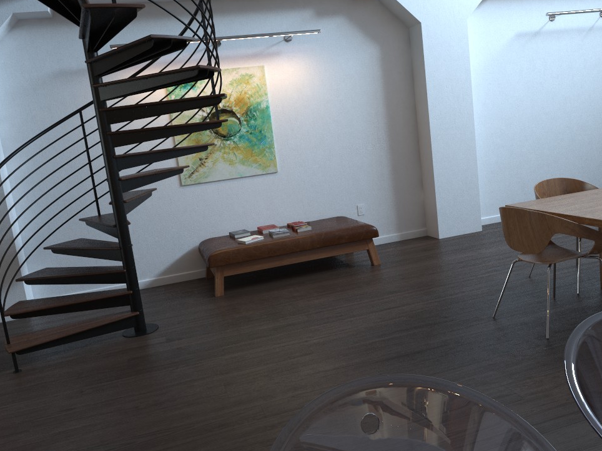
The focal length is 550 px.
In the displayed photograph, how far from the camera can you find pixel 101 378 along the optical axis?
381 cm

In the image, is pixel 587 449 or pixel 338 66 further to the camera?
pixel 338 66

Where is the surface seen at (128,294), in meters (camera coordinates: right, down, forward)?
(-1.43, 0.58, 4.62)

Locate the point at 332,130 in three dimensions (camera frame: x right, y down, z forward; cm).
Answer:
(37, -112, 649)

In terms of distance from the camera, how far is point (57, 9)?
3.85 metres

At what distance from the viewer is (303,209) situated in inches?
257

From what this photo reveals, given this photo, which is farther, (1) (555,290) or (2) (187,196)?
(2) (187,196)

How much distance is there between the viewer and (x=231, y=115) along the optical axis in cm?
613

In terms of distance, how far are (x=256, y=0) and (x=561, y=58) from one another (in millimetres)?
4095

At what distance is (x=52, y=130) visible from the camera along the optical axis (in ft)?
18.6

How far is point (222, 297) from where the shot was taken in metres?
5.38

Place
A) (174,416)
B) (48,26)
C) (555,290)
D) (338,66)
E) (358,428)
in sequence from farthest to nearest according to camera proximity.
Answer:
(338,66) → (48,26) → (555,290) → (174,416) → (358,428)

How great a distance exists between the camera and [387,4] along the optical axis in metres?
6.38

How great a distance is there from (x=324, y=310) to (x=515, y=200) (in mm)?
3911

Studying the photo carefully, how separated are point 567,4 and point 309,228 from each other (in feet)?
15.2

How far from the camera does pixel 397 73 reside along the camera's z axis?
662 centimetres

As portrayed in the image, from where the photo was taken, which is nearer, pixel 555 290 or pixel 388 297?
pixel 555 290

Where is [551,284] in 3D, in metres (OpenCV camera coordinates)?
(2.08, 0.49, 4.58)

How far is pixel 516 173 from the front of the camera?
23.8 ft

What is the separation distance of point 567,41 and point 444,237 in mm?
3139

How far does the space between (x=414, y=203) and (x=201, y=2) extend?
355cm

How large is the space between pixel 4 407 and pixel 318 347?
2063 mm

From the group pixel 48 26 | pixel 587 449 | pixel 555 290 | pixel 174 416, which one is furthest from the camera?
pixel 48 26
